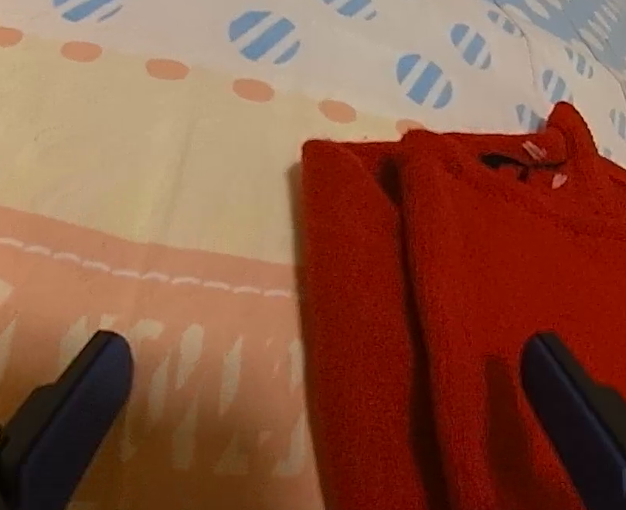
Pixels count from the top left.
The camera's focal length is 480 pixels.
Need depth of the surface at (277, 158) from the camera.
about 5.9 inches
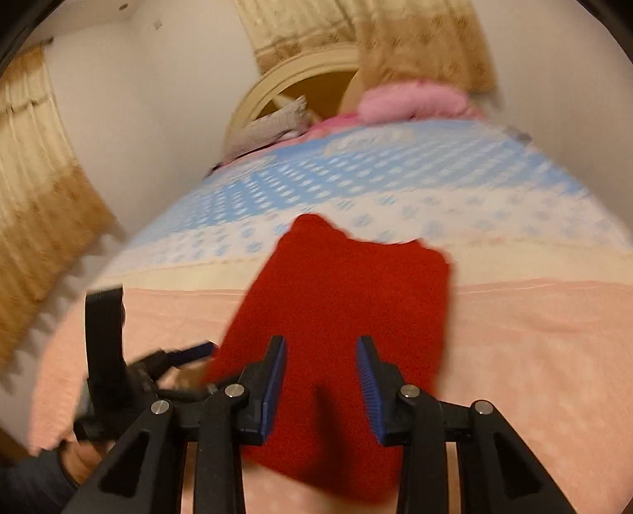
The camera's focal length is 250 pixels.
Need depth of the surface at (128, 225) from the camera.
about 61.9 inches
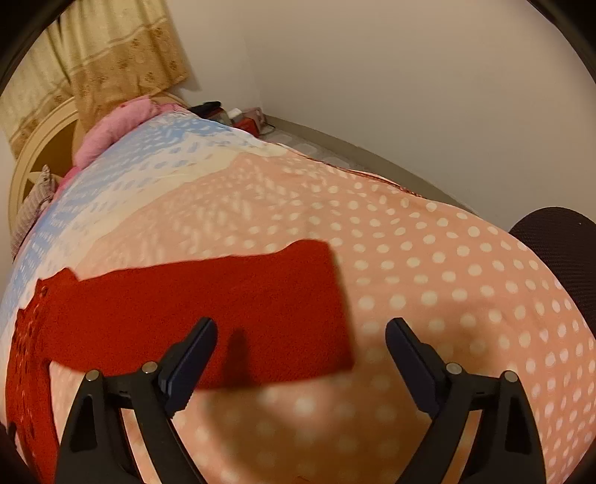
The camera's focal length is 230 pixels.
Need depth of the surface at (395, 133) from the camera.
about 34.1 inches
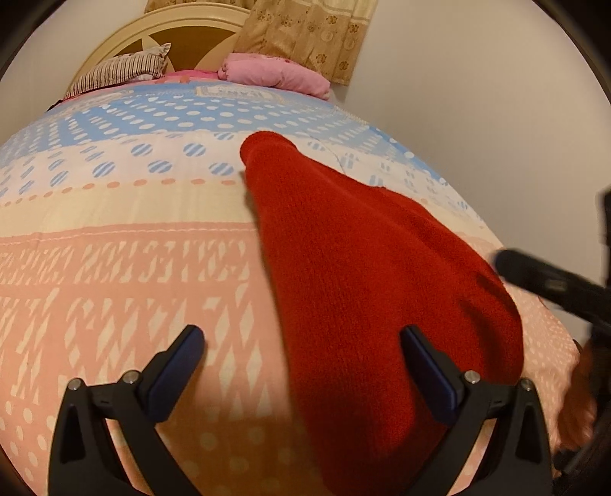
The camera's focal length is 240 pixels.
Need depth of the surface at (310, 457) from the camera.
about 3.3 inches
